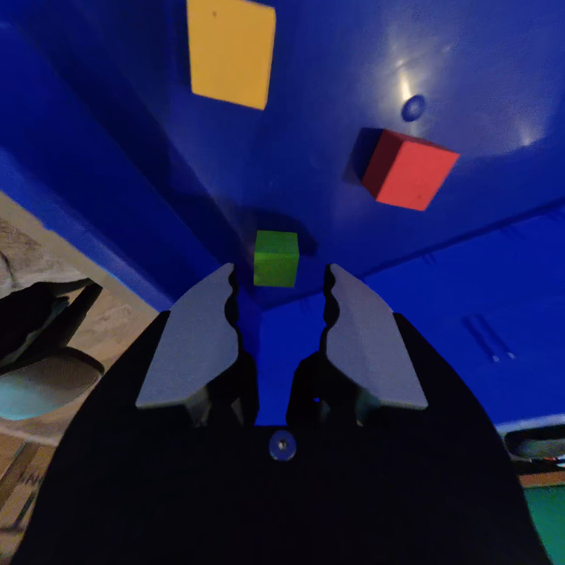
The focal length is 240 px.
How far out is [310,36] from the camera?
9.2cm

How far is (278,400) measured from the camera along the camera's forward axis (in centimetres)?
14.9

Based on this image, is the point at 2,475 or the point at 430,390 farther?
the point at 2,475

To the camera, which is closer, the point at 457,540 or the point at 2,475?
the point at 457,540

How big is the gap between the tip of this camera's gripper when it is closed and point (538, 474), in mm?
1612

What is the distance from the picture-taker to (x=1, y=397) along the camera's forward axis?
1.013ft

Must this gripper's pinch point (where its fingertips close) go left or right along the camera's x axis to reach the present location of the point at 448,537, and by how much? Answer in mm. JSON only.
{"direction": "right", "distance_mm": 27}

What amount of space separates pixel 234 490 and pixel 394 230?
0.496 ft

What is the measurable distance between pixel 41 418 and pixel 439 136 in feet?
10.663

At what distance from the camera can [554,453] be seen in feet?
4.701

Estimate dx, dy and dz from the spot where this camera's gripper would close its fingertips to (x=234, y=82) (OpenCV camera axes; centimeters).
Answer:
(-1.6, -6.0, -6.3)

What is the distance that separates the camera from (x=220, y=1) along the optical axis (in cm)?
6.9

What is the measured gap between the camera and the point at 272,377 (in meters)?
0.160

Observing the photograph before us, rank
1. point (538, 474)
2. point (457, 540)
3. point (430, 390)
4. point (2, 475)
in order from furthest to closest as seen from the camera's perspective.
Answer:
point (2, 475) > point (538, 474) > point (430, 390) > point (457, 540)

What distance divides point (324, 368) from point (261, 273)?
0.250 ft

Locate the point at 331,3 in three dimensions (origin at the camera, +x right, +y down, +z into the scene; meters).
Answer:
(0.018, -0.101, 0.086)

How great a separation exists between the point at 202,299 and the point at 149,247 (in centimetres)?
4.2

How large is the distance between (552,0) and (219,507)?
186 mm

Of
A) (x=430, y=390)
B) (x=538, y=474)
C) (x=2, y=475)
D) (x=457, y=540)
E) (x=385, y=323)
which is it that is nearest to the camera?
(x=457, y=540)

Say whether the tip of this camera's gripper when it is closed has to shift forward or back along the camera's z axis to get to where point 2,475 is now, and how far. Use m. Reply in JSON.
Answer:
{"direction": "forward", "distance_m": 1.997}

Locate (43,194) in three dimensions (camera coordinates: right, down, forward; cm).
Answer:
(-8.3, -3.1, 8.2)

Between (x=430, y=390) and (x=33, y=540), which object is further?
(x=430, y=390)

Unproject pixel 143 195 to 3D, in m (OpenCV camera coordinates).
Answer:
(-0.071, -0.044, 0.121)

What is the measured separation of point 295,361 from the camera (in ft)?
0.522

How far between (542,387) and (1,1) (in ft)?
0.804

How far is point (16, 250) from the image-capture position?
277 millimetres

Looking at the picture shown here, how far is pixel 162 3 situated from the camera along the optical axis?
0.085 metres
